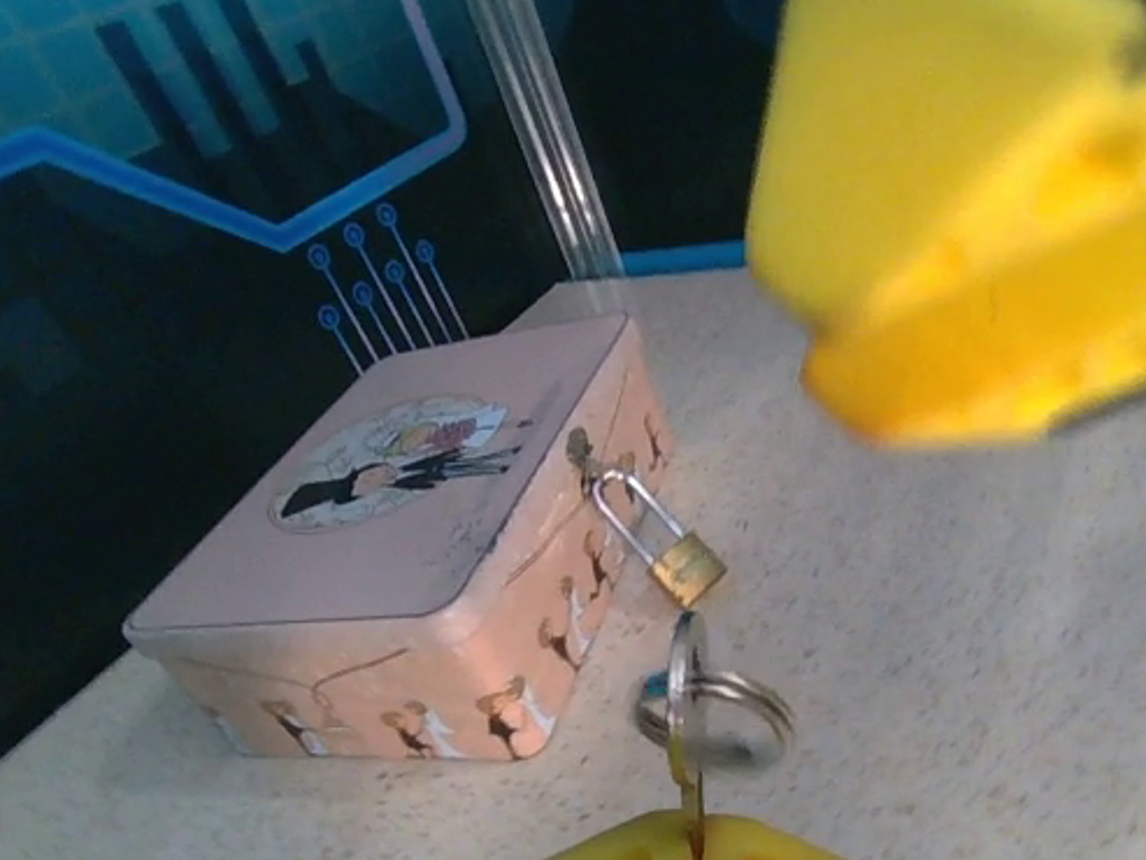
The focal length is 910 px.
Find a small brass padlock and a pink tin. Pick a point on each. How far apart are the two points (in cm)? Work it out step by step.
Small brass padlock: at (686, 563), depth: about 41.9 cm
Pink tin: at (403, 547), depth: about 37.0 cm
Gap across the image: about 11.6 cm
Depth gap = 41.9 - 37.0 = 4.9 cm
Distance = sqrt(gap across the image^2 + depth gap^2) = sqrt(11.6^2 + 4.9^2) = 12.6 cm
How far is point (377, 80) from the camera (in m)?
0.684
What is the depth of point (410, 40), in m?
0.705
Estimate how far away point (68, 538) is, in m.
0.532
